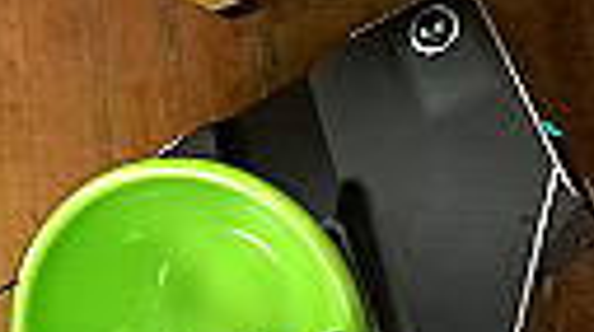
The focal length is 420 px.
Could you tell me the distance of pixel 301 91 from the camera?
633 mm

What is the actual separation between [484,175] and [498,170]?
1.4 cm

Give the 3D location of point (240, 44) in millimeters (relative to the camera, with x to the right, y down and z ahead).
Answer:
(-129, -281, 973)

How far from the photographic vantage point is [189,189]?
14.4 centimetres

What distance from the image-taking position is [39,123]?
1.382 meters

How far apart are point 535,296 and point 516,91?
0.229 metres

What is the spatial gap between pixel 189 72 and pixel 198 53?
0.052 meters

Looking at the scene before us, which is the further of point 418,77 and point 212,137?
point 212,137

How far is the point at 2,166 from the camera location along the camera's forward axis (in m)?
1.501

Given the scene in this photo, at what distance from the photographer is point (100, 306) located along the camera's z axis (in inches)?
6.01

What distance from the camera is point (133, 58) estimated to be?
1.158 metres

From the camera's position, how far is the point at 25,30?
1436 millimetres

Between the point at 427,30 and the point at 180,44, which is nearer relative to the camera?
the point at 427,30

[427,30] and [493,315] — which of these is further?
[427,30]

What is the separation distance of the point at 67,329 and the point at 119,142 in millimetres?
1126

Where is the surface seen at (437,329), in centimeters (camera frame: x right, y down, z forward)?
(15.0, 17.5, 45.2)

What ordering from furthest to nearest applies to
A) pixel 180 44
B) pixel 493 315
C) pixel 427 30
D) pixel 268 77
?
pixel 180 44 > pixel 268 77 > pixel 427 30 > pixel 493 315

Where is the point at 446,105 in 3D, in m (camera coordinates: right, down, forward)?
(0.167, -0.068, 0.475)

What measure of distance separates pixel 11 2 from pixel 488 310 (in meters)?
1.763

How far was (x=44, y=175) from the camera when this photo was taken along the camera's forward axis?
136.7cm

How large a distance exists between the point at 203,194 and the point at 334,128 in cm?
41.3

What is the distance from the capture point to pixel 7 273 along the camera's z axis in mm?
1469

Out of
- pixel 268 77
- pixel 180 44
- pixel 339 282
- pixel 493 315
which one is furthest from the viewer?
pixel 180 44
